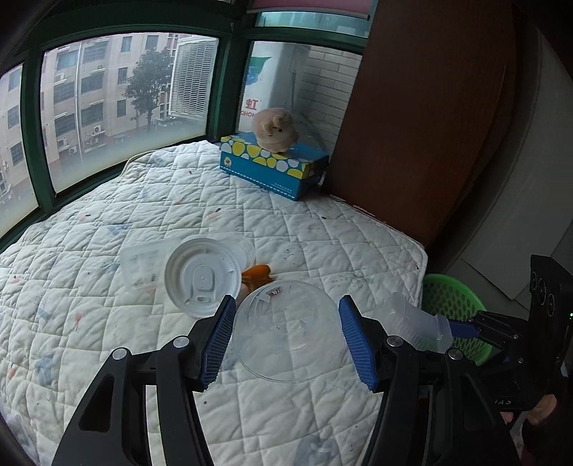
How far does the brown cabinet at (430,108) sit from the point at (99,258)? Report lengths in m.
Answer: 0.650 m
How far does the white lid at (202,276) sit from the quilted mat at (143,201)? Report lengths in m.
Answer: 0.261 m
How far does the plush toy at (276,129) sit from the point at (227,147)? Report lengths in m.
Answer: 0.152 m
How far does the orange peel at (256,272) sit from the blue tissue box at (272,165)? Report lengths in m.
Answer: 0.253 m
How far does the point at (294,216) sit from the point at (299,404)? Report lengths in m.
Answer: 0.328 m
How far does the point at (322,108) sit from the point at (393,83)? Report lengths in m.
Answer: 0.823 m
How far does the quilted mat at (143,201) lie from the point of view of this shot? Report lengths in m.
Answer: 0.382 m
